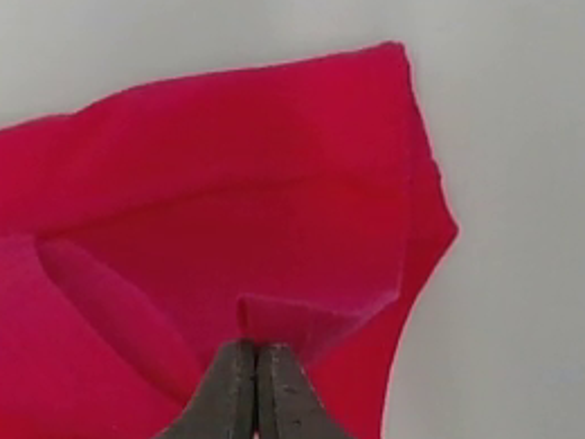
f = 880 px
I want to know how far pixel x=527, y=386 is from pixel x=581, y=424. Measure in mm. ~22 mm
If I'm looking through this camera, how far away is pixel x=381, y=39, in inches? ~13.5 in
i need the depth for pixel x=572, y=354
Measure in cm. ~30.8 cm
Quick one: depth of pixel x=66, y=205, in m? ~0.342 m
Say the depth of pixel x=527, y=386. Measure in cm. ~30.8 cm
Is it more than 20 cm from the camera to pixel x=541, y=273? Yes
